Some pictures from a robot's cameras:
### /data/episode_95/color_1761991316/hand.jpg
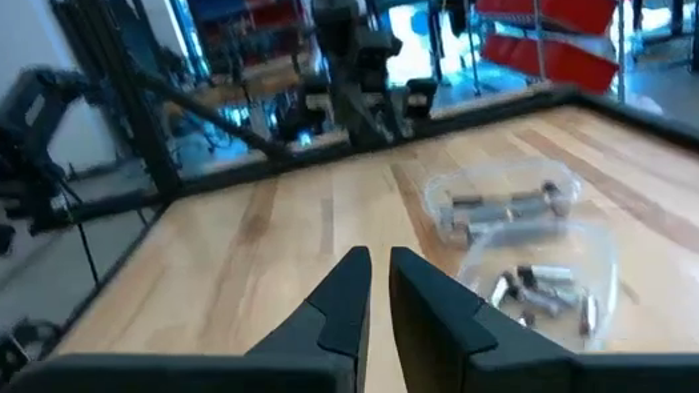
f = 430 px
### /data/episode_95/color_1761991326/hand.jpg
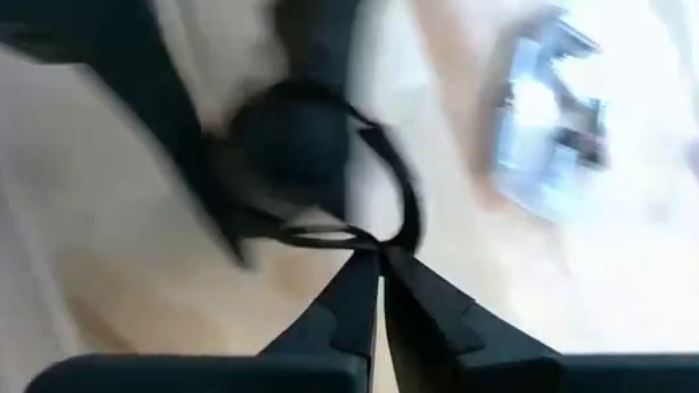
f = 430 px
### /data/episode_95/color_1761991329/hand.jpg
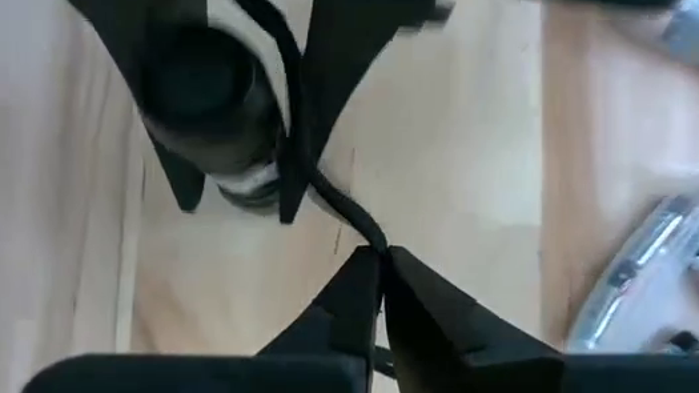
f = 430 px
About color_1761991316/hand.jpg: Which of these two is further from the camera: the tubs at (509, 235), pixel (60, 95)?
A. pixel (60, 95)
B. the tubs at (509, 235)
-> A
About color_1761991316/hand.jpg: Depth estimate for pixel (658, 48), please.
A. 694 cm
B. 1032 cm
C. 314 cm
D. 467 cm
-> C
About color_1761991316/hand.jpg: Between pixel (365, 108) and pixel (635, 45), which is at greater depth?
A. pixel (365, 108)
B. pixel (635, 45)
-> B
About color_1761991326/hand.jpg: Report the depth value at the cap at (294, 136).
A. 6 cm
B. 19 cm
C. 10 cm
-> C
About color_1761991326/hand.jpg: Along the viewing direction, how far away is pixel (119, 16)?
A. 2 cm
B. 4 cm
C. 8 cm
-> C
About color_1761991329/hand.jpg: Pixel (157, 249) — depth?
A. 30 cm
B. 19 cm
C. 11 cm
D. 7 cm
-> B
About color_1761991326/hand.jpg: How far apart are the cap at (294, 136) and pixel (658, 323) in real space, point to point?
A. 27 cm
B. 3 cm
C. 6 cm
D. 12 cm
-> A
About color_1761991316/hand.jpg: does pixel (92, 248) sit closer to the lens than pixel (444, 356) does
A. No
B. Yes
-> A
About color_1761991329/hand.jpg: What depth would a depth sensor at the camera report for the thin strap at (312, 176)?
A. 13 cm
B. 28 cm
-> A
